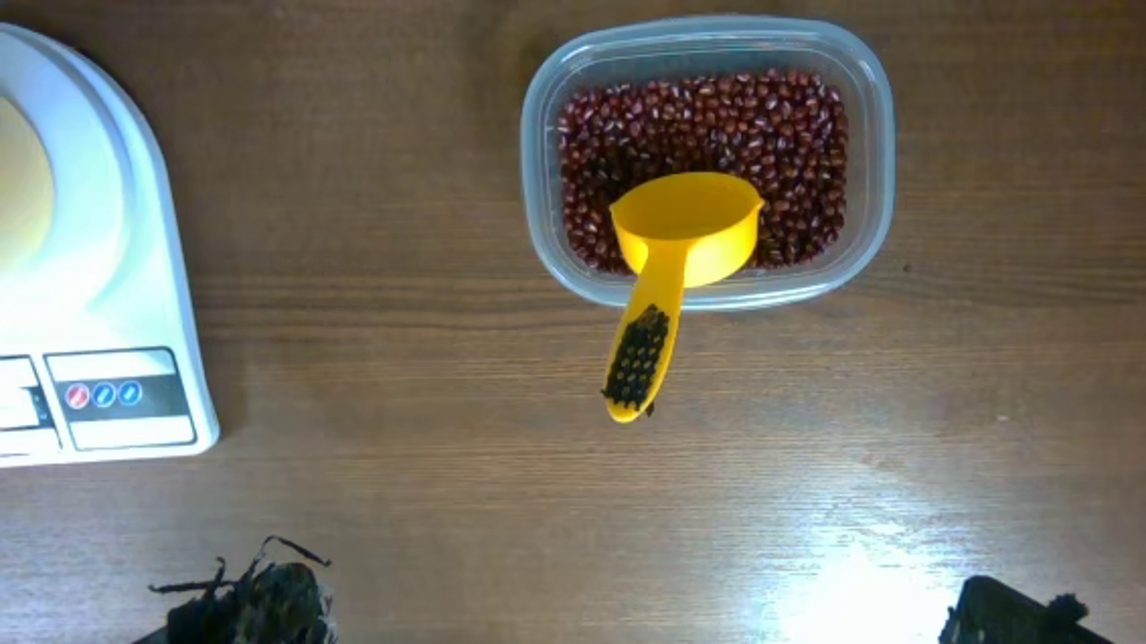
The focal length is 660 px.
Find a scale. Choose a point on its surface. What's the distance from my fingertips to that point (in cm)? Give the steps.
Where the fingertips would meet: pixel (641, 605), depth ~ 9.5 cm
Scale: pixel (106, 397), depth ~ 34.9 cm
Forward = object depth - fingertip depth = 34.9 - 9.5 = 25.4 cm
Right of the fingertips ~ -28.8 cm
Down from the fingertips ~ -1.6 cm
Distance = sqrt(forward**2 + right**2 + down**2) = sqrt(25.4**2 + (-28.8)**2 + (-1.6)**2) = 38.4 cm
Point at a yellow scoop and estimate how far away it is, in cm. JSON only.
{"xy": [685, 215], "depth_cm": 28.1}
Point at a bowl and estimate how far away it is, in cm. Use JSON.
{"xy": [713, 43], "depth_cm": 27.8}
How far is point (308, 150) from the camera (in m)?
0.349
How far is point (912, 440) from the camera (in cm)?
37.9
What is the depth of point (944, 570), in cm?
39.3
